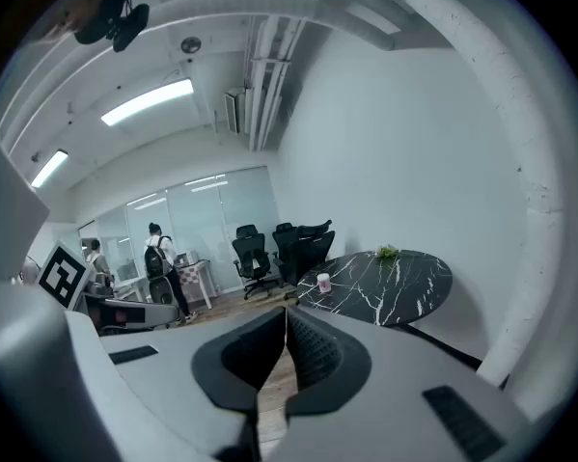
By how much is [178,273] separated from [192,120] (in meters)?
3.099

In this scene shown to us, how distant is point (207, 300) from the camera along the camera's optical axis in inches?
88.63

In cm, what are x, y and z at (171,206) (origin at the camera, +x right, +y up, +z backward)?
(-255.9, 54.6, -261.9)

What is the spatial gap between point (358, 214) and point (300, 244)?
2.026ft

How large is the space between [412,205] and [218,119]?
12.392 feet

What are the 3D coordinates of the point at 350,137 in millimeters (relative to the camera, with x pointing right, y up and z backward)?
(547, 833, -1110)

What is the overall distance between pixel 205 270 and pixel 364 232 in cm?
299.1

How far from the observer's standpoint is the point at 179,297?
1.830m

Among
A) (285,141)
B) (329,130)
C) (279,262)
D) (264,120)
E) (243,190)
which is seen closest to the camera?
(329,130)

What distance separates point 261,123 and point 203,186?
1.781 meters

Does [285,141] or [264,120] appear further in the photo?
[285,141]

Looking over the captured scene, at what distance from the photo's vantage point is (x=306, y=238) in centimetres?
135.3

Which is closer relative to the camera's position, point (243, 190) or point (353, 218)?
point (353, 218)

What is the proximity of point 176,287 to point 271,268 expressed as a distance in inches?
72.82

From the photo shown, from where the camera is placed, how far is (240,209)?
9.975 feet

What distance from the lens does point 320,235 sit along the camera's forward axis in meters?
1.366

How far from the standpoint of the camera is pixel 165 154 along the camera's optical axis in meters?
2.513

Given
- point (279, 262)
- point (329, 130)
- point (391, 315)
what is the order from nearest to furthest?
point (391, 315) → point (329, 130) → point (279, 262)

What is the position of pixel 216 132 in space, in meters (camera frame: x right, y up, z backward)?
(-1.501, 2.076, -2.521)

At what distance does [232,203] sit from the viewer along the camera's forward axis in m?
2.995

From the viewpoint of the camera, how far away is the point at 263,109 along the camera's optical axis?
6.259 feet

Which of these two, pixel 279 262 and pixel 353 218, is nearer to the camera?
pixel 353 218

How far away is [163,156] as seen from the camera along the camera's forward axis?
2.501 meters
